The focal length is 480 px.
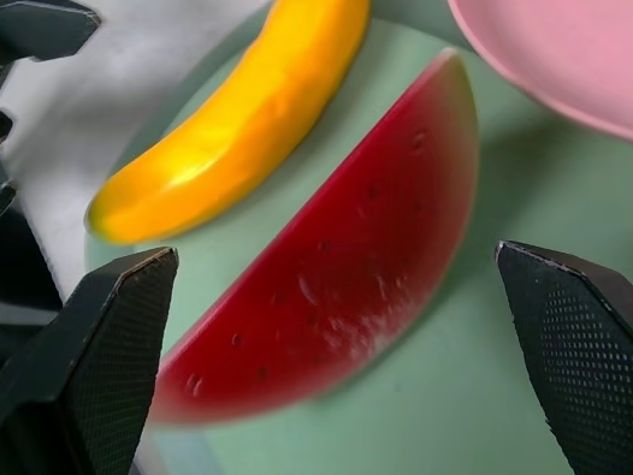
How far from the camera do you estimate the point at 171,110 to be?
0.780 ft

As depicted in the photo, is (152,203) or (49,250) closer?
(152,203)

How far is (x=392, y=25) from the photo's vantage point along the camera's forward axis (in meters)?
0.20

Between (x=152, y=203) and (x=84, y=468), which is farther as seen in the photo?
(x=152, y=203)

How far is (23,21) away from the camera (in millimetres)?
182

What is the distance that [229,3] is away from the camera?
0.838ft

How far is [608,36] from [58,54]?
21.0cm

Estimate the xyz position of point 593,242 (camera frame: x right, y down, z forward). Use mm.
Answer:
(82, 1, 145)

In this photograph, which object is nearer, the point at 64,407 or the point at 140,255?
the point at 64,407

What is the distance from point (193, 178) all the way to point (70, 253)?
105 millimetres

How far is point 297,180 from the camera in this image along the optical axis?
195 millimetres

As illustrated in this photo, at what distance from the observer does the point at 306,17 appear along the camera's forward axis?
183mm

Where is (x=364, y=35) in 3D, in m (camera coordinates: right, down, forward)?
(0.020, -0.086, 0.199)

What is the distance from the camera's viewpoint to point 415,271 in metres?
0.14

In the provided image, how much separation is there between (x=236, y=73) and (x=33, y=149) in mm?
177

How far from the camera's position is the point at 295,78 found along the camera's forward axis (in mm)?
182

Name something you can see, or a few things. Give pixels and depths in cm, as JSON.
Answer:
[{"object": "watermelon", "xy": [343, 254], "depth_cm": 12.3}]

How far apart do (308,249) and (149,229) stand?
10.9 centimetres
